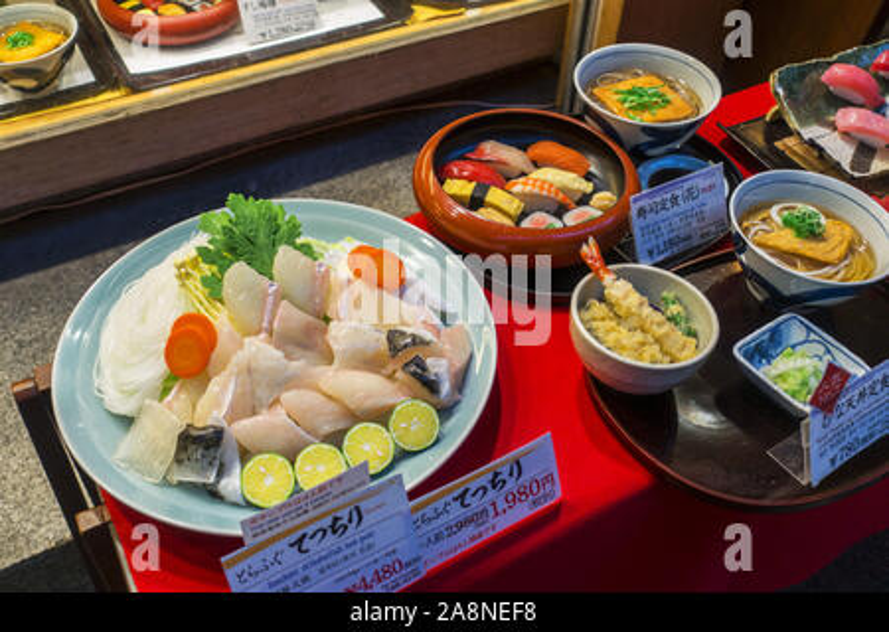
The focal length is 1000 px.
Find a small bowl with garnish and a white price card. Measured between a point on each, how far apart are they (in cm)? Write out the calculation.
Small bowl with garnish: at (646, 95), depth ≈ 108.1 cm
White price card: at (336, 548), depth ≈ 76.0 cm
Offset across the image ≈ 51.1 cm
Depth offset = 108.1 − 76.0 = 32.1 cm
Total distance = √(offset across the image² + depth offset²) = √(51.1² + 32.1²) = 60.3 cm
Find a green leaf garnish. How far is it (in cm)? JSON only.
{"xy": [247, 237], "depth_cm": 93.8}
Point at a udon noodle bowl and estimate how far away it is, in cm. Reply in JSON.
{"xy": [810, 241], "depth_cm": 93.4}
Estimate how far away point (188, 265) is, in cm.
94.2
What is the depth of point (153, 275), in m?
0.93
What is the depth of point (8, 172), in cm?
136.9
